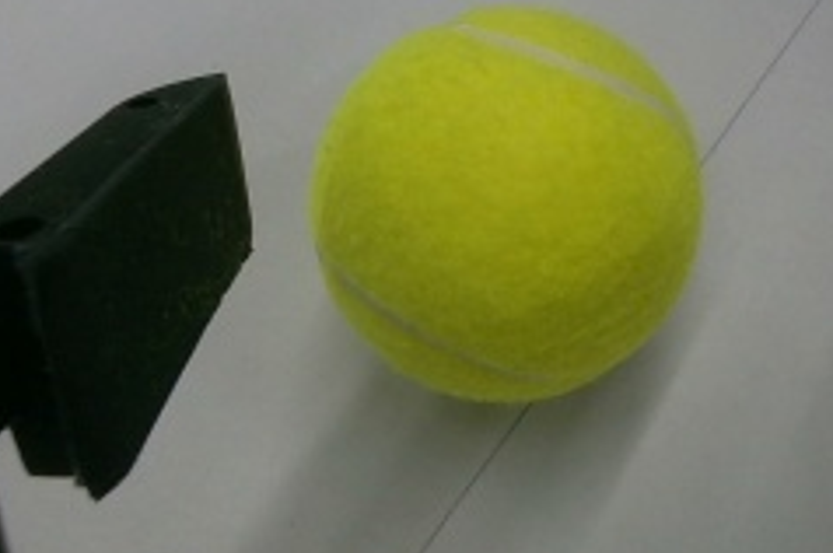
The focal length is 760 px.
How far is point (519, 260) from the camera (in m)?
0.102
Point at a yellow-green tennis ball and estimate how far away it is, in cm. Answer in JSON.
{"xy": [509, 201], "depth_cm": 10.1}
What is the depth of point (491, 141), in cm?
10.2
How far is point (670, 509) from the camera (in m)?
0.143
